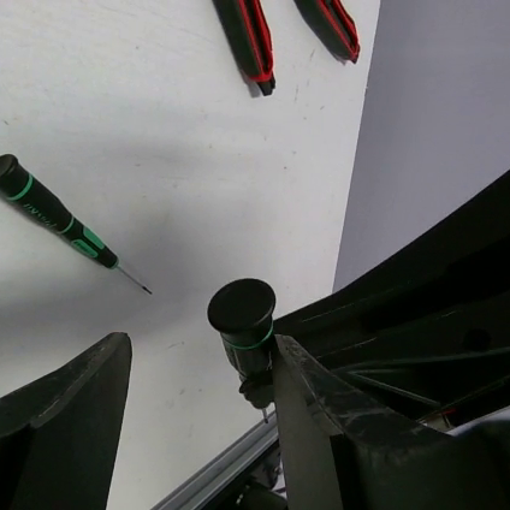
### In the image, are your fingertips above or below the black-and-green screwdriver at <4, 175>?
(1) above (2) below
(2)

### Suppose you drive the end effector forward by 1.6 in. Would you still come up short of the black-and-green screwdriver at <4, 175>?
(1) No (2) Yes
(2)

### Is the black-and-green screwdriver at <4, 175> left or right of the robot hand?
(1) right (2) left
(2)

